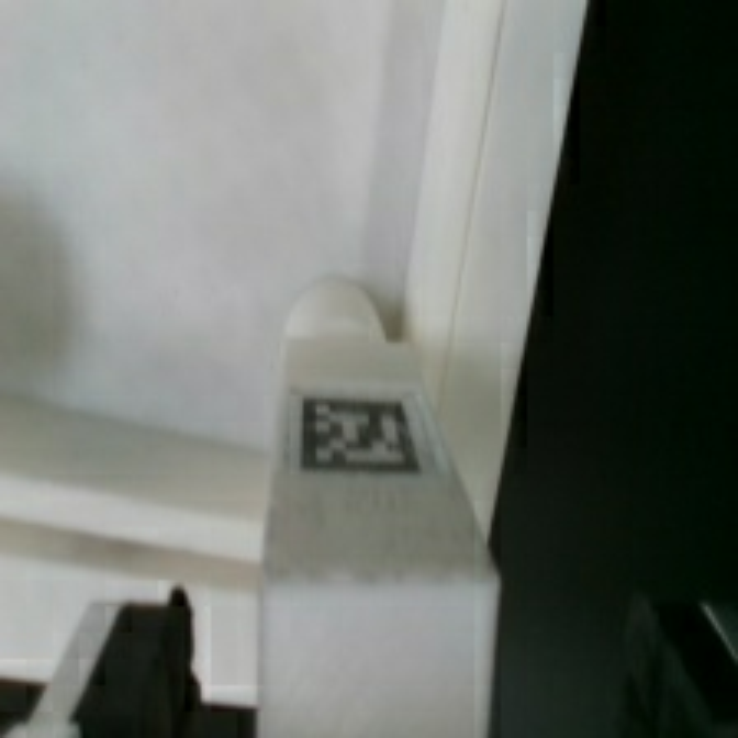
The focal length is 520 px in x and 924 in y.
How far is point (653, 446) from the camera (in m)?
0.188
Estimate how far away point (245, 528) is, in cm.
13.7
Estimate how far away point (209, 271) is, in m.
0.148
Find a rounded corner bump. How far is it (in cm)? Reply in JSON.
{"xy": [340, 314], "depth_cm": 14.1}
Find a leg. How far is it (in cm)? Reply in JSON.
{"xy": [364, 545], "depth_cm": 7.1}
